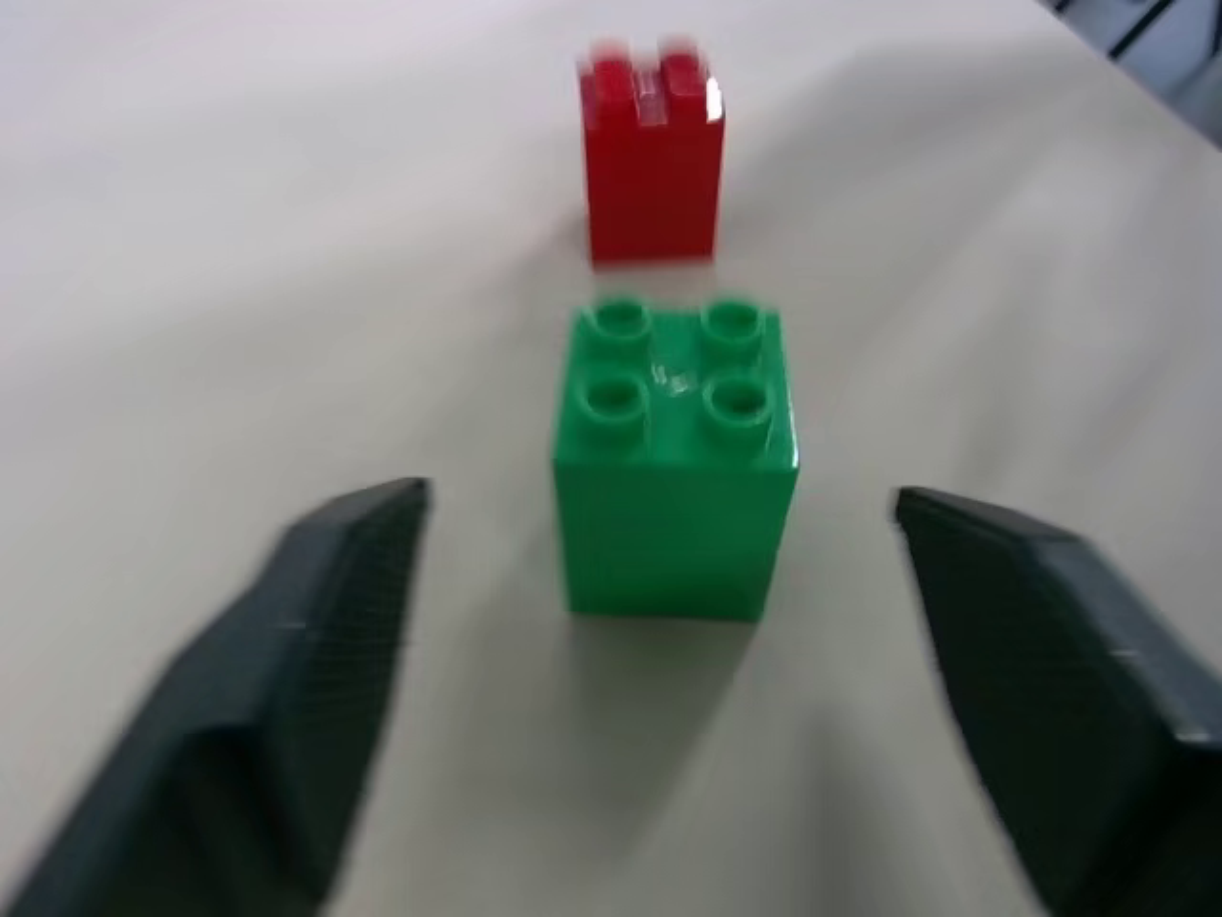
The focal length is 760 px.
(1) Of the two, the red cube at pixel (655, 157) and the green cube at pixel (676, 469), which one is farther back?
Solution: the red cube
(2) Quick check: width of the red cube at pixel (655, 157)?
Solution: 3.1cm
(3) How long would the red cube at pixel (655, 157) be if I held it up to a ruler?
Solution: 4.7cm
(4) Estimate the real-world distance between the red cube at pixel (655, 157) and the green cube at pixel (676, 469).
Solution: 10.3cm
